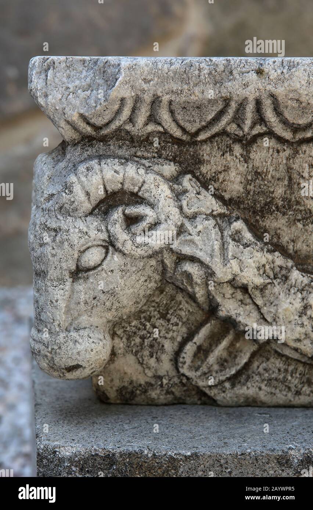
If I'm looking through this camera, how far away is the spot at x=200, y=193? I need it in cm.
91 centimeters
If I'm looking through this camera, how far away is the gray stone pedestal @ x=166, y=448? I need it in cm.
88 centimeters
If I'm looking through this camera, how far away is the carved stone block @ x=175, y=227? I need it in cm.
90 centimeters
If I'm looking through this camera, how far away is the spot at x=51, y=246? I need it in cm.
90 centimeters
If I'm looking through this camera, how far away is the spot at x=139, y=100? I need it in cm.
88 centimeters
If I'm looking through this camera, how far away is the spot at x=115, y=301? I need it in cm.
92 centimeters
